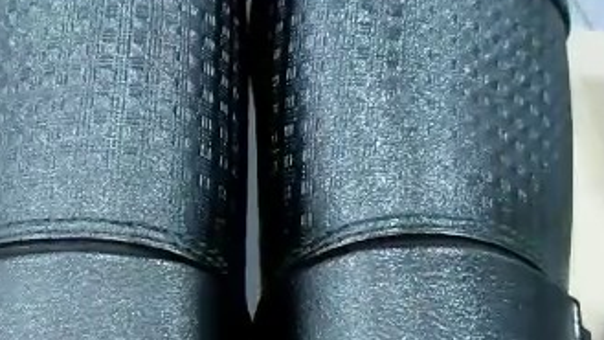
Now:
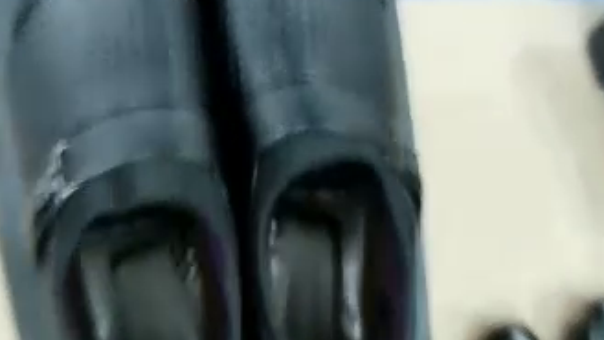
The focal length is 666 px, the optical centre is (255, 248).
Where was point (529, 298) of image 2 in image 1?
hidden
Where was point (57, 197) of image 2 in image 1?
moved
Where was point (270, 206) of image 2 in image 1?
moved
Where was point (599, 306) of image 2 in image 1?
out of view
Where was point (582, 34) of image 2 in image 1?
out of view
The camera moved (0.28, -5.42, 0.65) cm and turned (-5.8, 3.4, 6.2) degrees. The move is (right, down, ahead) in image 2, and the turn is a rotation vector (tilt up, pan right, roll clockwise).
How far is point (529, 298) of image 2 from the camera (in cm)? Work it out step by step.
Match in image 1: hidden, so can't triangulate
Depth ≈ 42.6 cm
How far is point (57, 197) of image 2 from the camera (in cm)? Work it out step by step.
Match in image 1: it moved, so can't triangulate
Depth ≈ 22.3 cm
